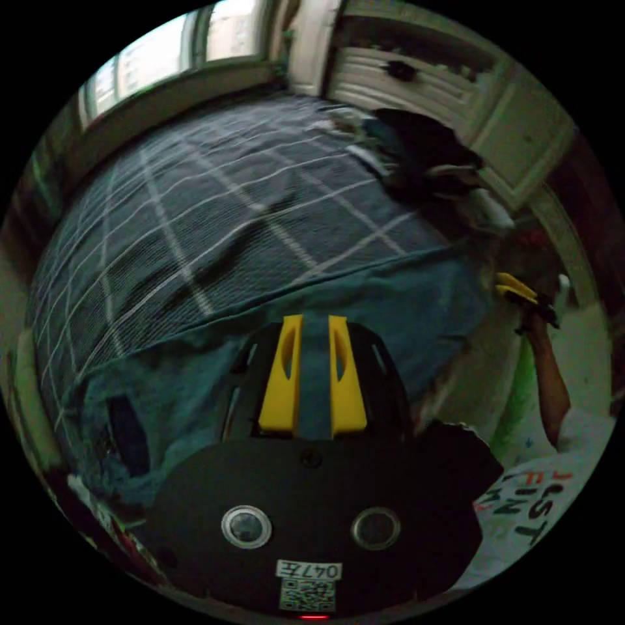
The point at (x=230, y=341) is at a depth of 249 mm.
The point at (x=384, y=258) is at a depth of 363 mm.
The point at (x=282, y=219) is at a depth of 354 mm.
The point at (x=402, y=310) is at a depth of 325 mm.
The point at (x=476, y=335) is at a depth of 362 mm.
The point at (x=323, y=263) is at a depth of 334 mm.
